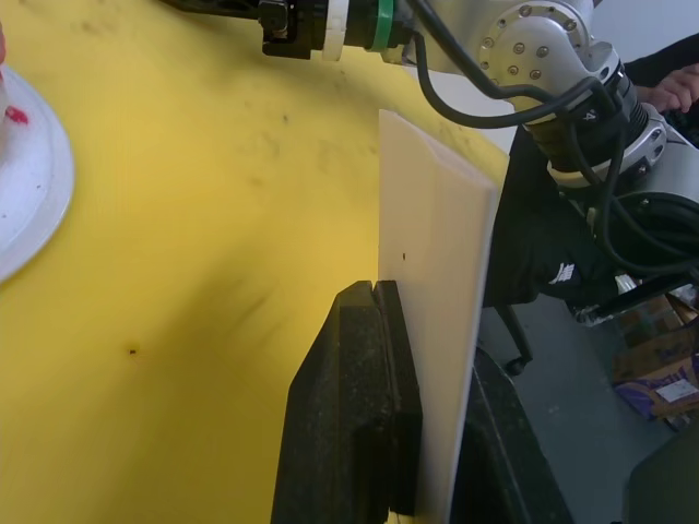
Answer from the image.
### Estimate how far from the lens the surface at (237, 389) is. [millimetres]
140

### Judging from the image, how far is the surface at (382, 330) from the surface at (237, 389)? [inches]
3.4

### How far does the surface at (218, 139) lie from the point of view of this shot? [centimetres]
20.6

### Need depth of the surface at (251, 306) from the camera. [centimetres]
16.1

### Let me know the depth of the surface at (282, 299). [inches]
6.7

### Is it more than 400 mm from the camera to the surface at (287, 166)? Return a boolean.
False

